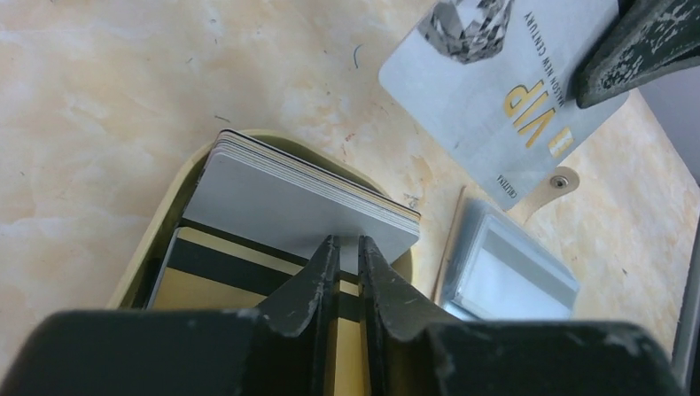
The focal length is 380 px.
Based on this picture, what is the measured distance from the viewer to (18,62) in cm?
14.6

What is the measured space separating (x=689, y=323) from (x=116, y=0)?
0.532 m

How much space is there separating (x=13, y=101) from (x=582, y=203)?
39.0cm

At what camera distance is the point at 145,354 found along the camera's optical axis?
0.031m

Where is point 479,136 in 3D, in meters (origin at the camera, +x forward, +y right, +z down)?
(0.101, 0.034, -0.016)

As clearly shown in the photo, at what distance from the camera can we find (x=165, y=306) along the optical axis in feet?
0.409

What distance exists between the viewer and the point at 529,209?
11.03 inches

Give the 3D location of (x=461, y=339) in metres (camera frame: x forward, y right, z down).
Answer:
(0.032, 0.009, 0.012)

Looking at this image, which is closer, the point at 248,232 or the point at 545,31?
the point at 545,31

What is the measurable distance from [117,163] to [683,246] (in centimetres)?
54.9

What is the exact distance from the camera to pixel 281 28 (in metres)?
0.219

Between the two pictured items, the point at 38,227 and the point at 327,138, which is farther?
the point at 327,138

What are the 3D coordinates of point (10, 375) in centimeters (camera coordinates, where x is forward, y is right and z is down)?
(3.0, -2.7, 1.4)

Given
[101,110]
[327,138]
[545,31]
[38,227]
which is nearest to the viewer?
[545,31]

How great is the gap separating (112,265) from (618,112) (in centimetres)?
51.6

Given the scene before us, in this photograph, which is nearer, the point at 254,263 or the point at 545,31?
the point at 545,31

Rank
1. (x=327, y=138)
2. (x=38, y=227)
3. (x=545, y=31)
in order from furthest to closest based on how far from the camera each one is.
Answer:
(x=327, y=138) > (x=38, y=227) > (x=545, y=31)

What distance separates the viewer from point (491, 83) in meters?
0.090

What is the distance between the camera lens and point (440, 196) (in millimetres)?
248

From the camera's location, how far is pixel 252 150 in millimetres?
126

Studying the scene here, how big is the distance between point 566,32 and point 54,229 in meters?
0.174

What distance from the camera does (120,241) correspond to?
148 mm

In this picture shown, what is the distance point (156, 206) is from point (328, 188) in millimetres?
76
